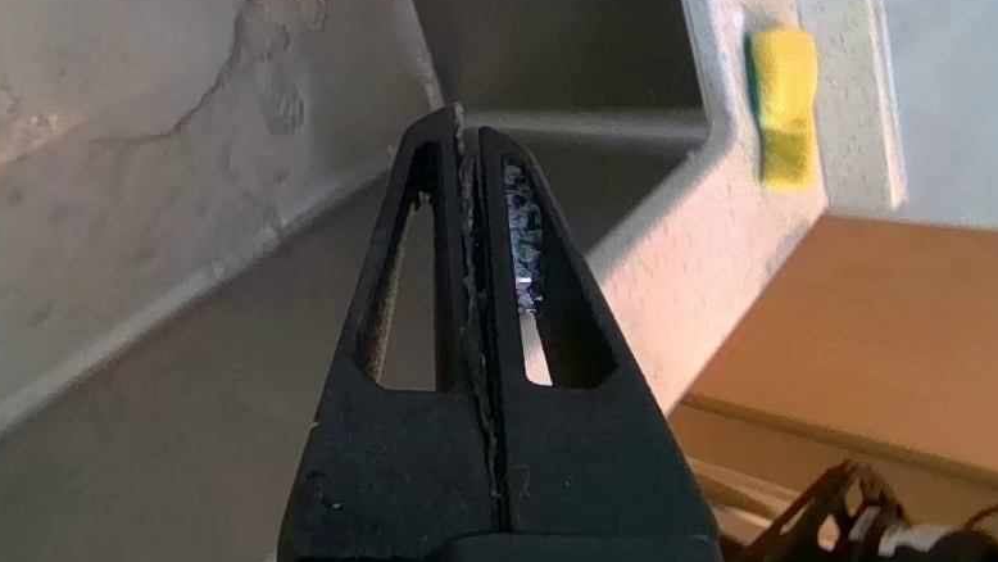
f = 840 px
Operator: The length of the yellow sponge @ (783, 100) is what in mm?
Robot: around 100 millimeters
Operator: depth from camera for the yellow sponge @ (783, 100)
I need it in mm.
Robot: around 498 millimeters
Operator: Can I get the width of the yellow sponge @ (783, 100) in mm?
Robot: around 39 millimeters
